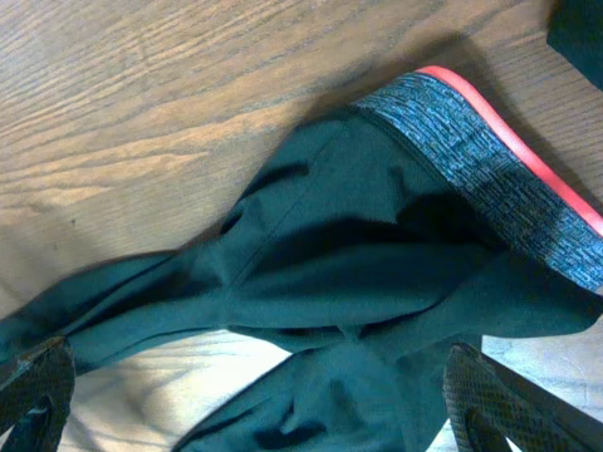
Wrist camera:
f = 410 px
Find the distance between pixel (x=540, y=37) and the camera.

approx. 255 mm

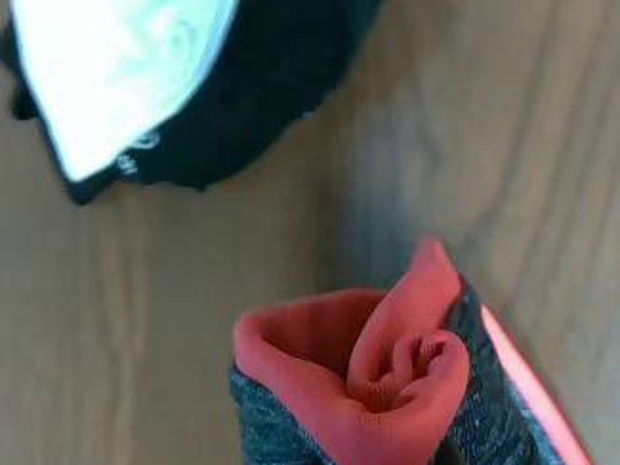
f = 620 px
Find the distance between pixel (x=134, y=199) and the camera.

approx. 413 mm

